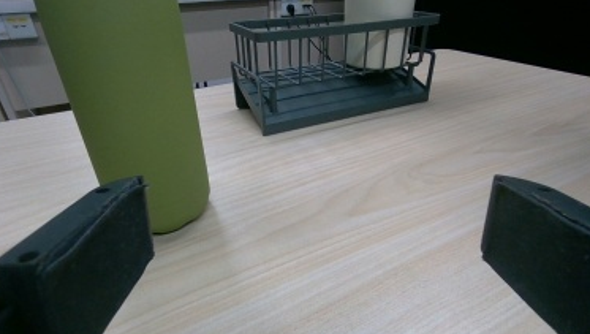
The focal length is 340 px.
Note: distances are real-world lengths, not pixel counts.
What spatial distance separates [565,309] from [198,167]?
0.665ft

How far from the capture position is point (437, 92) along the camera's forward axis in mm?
478

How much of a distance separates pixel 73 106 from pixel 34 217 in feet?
0.37

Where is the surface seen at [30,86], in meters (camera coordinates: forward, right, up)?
(1.335, -1.054, 0.322)

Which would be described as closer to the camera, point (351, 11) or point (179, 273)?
point (179, 273)

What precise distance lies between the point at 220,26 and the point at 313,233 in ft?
5.09

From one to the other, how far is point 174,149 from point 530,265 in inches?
7.25

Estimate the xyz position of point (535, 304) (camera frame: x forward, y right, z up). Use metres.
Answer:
(0.078, 0.054, -0.031)

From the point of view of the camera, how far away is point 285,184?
0.28m

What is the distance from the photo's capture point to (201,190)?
0.24 metres

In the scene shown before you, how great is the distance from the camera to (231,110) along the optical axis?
43.4 cm

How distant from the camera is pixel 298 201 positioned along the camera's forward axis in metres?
0.26

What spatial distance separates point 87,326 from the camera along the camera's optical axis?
0.07 metres

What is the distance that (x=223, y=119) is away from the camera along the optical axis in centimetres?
40.6

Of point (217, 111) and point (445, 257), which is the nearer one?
point (445, 257)

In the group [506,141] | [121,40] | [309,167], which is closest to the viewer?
[121,40]

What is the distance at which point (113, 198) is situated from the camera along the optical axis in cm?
7.7

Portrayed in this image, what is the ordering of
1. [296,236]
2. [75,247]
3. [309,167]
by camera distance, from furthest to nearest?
[309,167]
[296,236]
[75,247]

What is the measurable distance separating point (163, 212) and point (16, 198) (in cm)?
14.7

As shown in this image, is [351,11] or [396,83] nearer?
[351,11]

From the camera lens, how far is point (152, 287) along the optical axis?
0.629 feet

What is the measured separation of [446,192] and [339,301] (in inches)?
5.41

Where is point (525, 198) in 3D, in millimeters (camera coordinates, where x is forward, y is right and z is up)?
(78, 52, -7)
